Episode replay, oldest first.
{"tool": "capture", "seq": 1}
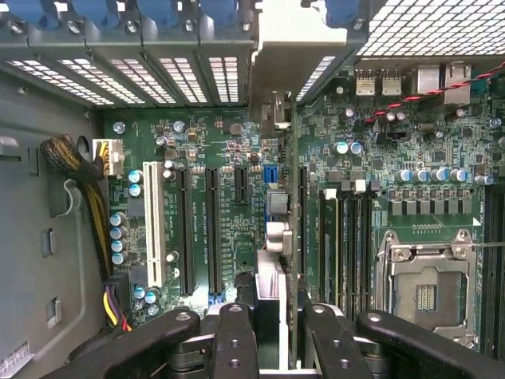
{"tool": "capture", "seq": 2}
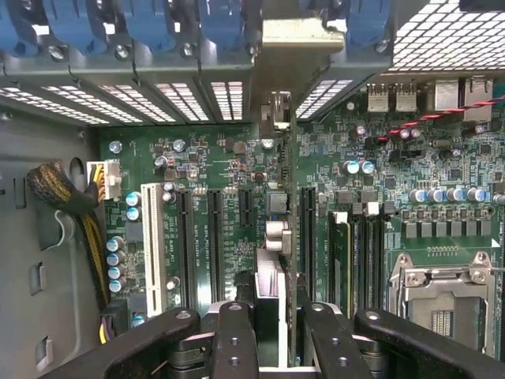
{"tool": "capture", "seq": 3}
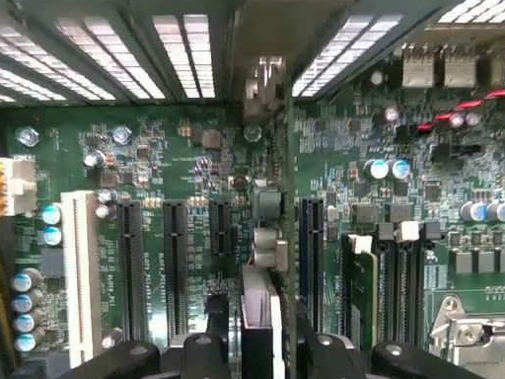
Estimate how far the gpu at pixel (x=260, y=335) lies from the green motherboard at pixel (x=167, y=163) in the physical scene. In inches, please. 3.6 in
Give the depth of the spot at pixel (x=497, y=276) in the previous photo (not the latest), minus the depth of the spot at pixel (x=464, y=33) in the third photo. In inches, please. 2.6 in
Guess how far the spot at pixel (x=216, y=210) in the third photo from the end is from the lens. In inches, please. 8.7 in
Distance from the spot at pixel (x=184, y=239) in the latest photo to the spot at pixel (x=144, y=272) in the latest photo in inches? 0.9 in
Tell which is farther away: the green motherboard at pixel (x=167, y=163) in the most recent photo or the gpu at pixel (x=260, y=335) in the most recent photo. The green motherboard
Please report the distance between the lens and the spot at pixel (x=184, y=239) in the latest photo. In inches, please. 6.9 in
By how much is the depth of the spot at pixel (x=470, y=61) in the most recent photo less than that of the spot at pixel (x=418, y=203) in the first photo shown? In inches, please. 2.3 in
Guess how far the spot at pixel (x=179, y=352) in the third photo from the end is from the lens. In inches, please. 3.7 in
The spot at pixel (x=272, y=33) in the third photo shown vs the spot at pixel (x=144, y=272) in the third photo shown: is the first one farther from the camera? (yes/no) No
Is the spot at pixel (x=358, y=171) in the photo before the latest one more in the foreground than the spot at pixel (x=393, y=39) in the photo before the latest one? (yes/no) No
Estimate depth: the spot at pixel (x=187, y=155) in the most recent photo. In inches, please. 6.8 in
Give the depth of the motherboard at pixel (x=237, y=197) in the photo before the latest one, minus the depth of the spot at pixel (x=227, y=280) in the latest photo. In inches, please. 1.2 in
